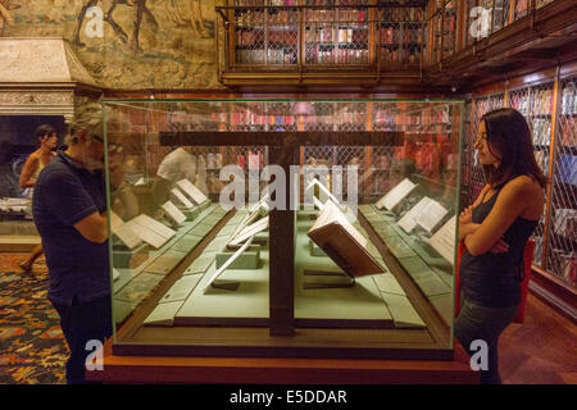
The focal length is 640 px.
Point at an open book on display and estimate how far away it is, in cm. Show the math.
Pixel: (342, 242)
Opposite edges: (319, 214), (369, 273)
Size in the image = √((369 − 319)² + (273 − 214)²) = 77 px
Physical size ≈ 28.0 cm
Depth = focal length × physical size ÷ size in the image = 640 × 28.0 ÷ 77 = 232.7 cm
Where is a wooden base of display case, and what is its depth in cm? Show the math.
Pixel: (282, 368)
Opposite edges: (90, 372), (475, 372)
Size in the image = 475 − 90 = 385 px
Physical size ≈ 123.0 cm
Depth = focal length × physical size ÷ size in the image = 640 × 123.0 ÷ 385 = 204.5 cm
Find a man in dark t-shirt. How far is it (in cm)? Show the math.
Pixel: (76, 237)
Opposite edges: (78, 114), (81, 381)
Size in the image = √((81 − 78)² + (381 − 114)²) = 267 px
Physical size ≈ 104.6 cm
Depth = focal length × physical size ÷ size in the image = 640 × 104.6 ÷ 267 = 250.7 cm
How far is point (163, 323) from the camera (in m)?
2.203
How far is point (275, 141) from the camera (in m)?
2.072
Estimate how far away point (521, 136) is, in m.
2.589
